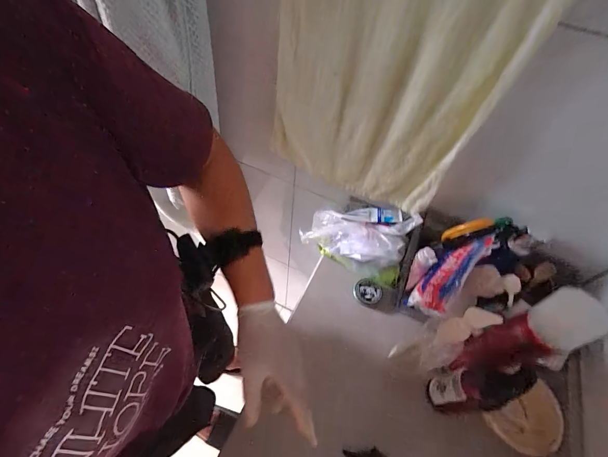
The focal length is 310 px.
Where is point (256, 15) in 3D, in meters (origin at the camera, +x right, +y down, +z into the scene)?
(-0.072, -0.327, 0.474)

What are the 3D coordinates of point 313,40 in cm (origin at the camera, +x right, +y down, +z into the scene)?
(1.7, -32.3, 53.0)

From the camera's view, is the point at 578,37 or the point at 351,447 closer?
the point at 578,37

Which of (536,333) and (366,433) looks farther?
(366,433)

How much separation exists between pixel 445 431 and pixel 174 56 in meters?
0.688

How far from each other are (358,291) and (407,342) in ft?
0.386

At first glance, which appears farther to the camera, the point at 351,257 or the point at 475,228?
the point at 351,257

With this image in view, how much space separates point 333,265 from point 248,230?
0.253 meters

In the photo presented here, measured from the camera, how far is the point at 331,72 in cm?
59.0

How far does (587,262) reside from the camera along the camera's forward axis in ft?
1.609

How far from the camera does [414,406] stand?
1.561 ft

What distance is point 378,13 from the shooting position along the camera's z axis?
1.370 ft

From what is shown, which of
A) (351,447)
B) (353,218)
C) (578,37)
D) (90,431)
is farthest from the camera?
(353,218)

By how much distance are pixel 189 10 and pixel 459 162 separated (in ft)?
1.552

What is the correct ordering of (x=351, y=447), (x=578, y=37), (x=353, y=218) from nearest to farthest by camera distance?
1. (x=578, y=37)
2. (x=351, y=447)
3. (x=353, y=218)

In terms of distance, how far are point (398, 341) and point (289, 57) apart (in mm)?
560

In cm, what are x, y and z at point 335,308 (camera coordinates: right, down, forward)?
(5.8, 14.8, 57.1)

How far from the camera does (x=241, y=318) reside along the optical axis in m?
0.375

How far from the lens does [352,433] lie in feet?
1.512

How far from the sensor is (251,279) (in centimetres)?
40.5

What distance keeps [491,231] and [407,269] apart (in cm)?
14.9

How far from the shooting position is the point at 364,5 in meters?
0.406

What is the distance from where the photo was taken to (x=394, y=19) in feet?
1.403
